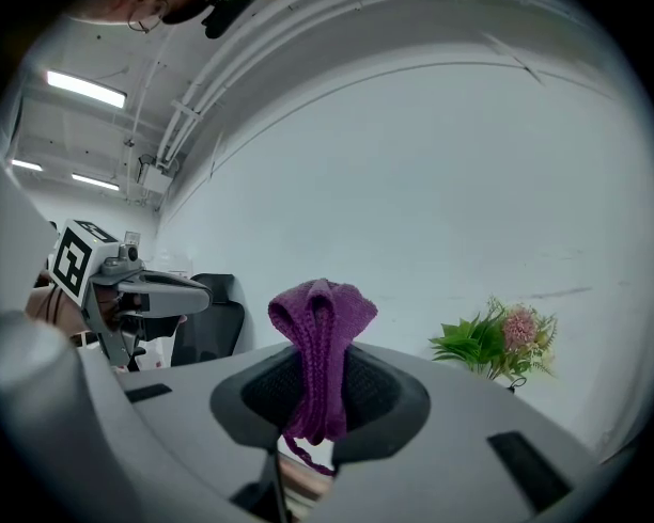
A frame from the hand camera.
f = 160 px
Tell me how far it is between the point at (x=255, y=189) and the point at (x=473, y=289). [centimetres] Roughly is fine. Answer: Estimated: 106 cm.
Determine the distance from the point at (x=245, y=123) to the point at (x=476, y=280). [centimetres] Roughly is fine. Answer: I'd say 200 cm.
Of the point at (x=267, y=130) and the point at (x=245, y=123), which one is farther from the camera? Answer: It would be the point at (x=245, y=123).
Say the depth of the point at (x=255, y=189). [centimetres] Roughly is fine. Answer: Roughly 84 cm from the viewpoint.
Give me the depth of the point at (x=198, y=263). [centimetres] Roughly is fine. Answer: Looks like 115 cm.
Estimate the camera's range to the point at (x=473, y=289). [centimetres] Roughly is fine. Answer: About 33 cm from the camera.
